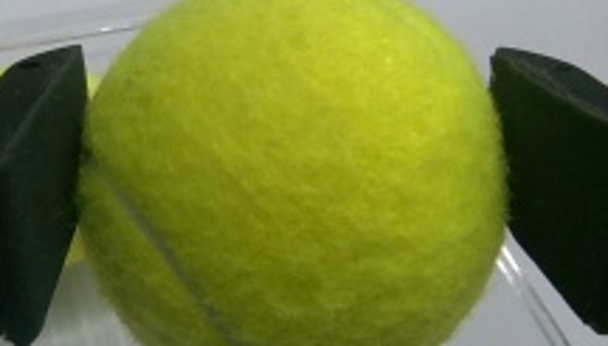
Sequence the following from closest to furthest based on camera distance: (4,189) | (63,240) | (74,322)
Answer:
(4,189)
(63,240)
(74,322)

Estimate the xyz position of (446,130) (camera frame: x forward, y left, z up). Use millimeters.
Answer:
(90, -20, 6)

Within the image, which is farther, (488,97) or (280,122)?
(488,97)

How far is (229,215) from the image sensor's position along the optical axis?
0.08 metres

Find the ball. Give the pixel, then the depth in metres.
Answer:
[291, 173], 0.082 metres

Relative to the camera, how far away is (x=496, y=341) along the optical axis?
22.4 cm

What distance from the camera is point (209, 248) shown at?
84 mm

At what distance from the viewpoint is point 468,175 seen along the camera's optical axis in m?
0.09

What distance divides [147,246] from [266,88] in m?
0.03

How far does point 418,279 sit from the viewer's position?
0.284ft

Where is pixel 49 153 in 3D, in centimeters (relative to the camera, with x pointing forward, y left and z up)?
(8.6, 3.7, 0.3)

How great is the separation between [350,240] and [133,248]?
0.03 meters

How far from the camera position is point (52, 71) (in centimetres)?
9.2

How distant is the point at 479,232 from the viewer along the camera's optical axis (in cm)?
9.4

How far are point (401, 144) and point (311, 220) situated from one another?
0.053 feet

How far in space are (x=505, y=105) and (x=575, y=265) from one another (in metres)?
0.03

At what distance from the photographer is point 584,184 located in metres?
0.09

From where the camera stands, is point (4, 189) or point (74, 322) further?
point (74, 322)
